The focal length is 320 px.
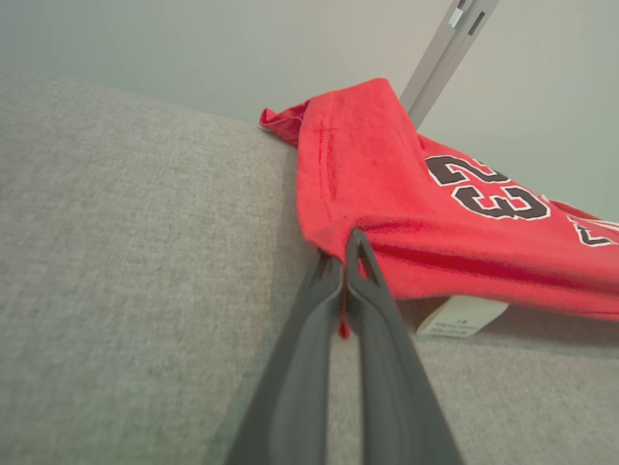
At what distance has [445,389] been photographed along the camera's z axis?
11.4 centimetres

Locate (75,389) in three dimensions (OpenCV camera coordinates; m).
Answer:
(-0.058, 0.039, 0.081)

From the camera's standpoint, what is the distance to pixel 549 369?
0.138 metres

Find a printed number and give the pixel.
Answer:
(477, 203)

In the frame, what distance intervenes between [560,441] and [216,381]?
0.428 ft

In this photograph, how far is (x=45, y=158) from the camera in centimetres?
12.5

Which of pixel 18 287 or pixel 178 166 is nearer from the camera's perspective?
pixel 18 287

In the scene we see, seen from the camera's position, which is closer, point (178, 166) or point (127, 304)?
point (127, 304)

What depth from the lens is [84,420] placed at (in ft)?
0.255

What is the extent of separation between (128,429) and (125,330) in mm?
26

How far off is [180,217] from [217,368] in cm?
6.2

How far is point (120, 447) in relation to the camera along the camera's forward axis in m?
0.077

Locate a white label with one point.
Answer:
[459, 316]

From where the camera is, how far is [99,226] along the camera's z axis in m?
0.114

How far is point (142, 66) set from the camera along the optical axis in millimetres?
392

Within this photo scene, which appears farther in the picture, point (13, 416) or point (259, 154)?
point (259, 154)

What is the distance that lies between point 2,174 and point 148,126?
64 millimetres

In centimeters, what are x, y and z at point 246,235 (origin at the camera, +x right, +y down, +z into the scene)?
(-2.6, 0.1, 13.4)

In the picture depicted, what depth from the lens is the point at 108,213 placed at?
0.388ft
